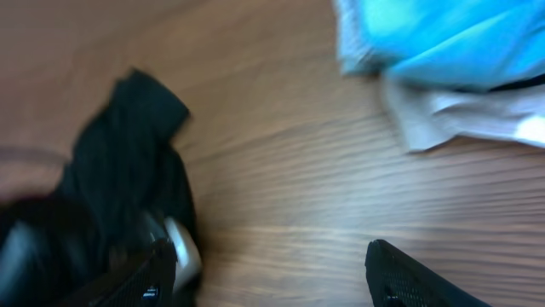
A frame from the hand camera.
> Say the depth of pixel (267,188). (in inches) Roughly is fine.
13 inches
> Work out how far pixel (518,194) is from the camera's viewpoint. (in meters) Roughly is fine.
0.24 meters
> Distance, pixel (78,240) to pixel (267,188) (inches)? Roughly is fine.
8 inches
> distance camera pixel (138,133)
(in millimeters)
241 millimeters
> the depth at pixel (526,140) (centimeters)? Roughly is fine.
21 centimeters
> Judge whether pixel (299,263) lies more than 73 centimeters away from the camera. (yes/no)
no
